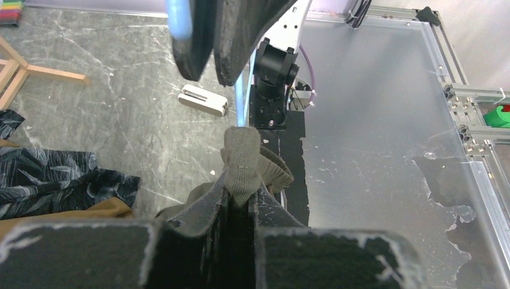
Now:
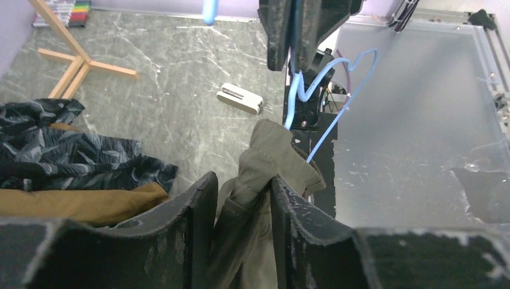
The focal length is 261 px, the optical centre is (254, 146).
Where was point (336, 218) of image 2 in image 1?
[308, 217]
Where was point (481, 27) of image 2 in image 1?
[427, 23]
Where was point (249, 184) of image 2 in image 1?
moved
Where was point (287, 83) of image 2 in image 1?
[251, 83]
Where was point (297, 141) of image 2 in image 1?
[265, 142]
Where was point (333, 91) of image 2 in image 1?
[296, 87]
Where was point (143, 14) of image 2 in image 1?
[89, 11]
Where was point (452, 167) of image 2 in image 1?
[413, 157]
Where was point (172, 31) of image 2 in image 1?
[124, 30]
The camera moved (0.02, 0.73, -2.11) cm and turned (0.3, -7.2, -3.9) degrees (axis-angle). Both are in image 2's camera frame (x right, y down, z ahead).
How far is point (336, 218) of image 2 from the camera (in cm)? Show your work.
In image 1: (308, 217)
Lens distortion: small
Without the rotation = (308, 217) rotated by (-0.3, 7.2, 3.9) degrees = (338, 226)
Parallax in y = 226 − 218 = 8 px, too small to triangulate
Depth ≈ 50.3 cm
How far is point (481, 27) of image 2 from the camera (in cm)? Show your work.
In image 1: (427, 23)
Lens distortion: small
Without the rotation = (427, 23) rotated by (-0.3, 7.2, 3.9) degrees = (487, 27)
Parallax in x = 487 − 481 = 6 px, too small to triangulate
Depth ≈ 72.2 cm
